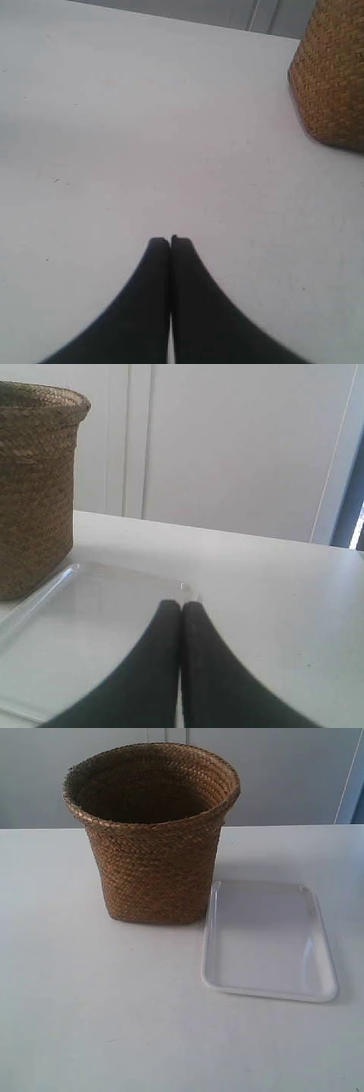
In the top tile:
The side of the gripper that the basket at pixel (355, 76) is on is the right.
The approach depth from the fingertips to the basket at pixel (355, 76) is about 0.293 meters.
